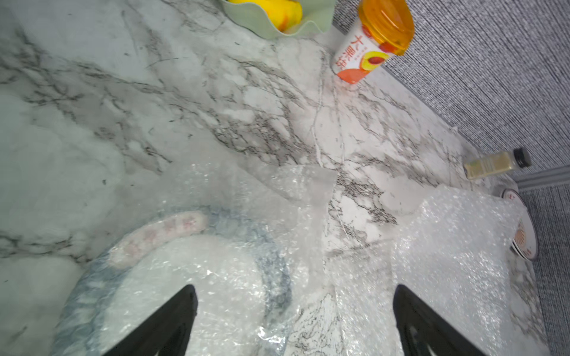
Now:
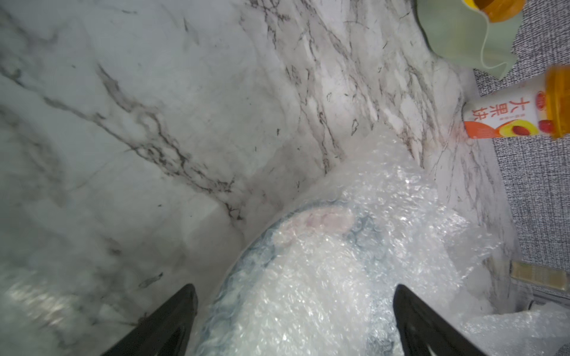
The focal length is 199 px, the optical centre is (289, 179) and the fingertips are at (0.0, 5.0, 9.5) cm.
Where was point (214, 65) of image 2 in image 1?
[20, 163]
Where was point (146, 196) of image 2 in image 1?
out of view
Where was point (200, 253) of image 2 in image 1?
[57, 299]
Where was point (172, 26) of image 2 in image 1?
out of view
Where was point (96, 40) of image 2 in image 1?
out of view
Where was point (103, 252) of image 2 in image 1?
out of view
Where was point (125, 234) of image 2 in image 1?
out of view
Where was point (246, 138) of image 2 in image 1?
[72, 201]
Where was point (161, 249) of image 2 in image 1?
[18, 310]
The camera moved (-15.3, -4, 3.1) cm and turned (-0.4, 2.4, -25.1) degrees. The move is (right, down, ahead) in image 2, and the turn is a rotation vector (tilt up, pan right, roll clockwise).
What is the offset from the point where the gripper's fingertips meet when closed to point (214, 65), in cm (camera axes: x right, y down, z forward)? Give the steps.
In image 1: (20, 163)
Lens distortion: small
With the camera's turn undone = (20, 163) rotated by (0.4, -2.4, 25.1) degrees = (30, 39)
Disparity in x = 30 − 214 = -184 px
Pixels from centre = 30 − 289 = -259 px
Depth = (focal length × move right − pixels from centre × move ahead) ÷ disparity = (199 × (-15.3) − (-259) × 3.1) ÷ (-184) = (-3044.7 − (-802.9)) ÷ (-184) = -2241.8 ÷ (-184) = 12.2 cm
Right of the camera ≈ -4.6 cm
Down from the camera ≈ -6.6 cm
Offset = (right, down, depth) − fingertips = (-4.6, -6.6, 12.2) − (0.0, 5.0, 9.5) = (-4.6, -11.6, 2.7) cm
Would closing now pinch that exact spot? no
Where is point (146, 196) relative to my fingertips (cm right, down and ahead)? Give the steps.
In image 1: out of view, so can't triangulate
Depth ≈ 10.2 cm
Right of the camera = (x − centre x) × depth ÷ focal length = (146 − 289) × 10.2 ÷ 199 = -7.3 cm
Down from the camera = (y − centre y) × depth ÷ focal length = (196 − 179) × 10.2 ÷ 199 = 0.9 cm
Offset = (right, down, depth) − fingertips = (-7.3, 0.9, 10.2) − (0.0, 5.0, 9.5) = (-7.3, -4.1, 0.7) cm
Would closing now pinch that exact spot? no
